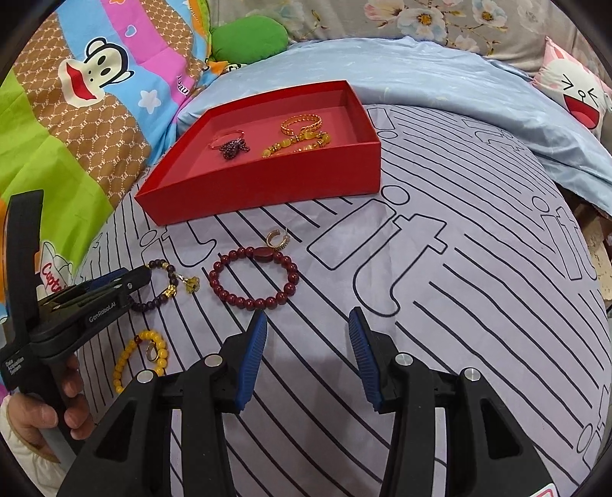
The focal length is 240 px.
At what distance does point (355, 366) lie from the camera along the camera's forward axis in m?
0.12

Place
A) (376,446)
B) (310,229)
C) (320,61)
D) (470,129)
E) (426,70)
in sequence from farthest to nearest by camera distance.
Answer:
(320,61), (426,70), (470,129), (310,229), (376,446)

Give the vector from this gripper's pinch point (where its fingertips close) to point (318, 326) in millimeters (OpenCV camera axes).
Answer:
(6, 6, 13)

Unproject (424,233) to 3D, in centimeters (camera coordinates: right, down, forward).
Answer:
(8.9, -1.8, 16.4)

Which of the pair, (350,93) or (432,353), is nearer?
(432,353)

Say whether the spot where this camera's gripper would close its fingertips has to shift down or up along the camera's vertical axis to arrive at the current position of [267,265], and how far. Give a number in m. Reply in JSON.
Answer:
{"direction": "up", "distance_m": 0.030}

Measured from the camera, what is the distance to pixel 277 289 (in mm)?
162

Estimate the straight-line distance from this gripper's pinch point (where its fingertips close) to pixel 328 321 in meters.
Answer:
0.02

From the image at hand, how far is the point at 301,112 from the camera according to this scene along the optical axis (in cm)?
33.2

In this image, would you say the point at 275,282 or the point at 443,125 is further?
the point at 443,125

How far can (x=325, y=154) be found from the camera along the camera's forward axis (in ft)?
0.53

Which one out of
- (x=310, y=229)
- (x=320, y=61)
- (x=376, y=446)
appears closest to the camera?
(x=376, y=446)

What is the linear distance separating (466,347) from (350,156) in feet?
0.50

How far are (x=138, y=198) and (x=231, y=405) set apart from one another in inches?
8.83

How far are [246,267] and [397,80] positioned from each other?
0.41 m

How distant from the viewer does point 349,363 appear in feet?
0.41

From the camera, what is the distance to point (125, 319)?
17.2 centimetres

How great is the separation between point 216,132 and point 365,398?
434mm

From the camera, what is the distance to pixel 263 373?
13.1cm

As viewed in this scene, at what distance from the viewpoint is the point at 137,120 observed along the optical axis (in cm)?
31.8

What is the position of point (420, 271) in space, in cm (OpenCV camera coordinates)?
(7.7, 0.9, 14.8)

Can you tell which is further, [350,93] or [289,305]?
[350,93]

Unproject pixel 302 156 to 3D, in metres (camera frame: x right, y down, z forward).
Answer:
(-0.004, -0.075, 0.164)

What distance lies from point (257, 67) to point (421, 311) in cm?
83.7

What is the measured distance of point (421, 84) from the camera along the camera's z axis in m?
0.29

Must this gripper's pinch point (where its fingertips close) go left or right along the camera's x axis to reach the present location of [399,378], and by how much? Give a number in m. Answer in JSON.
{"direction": "right", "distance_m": 0.031}

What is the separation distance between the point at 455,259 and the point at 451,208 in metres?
0.05
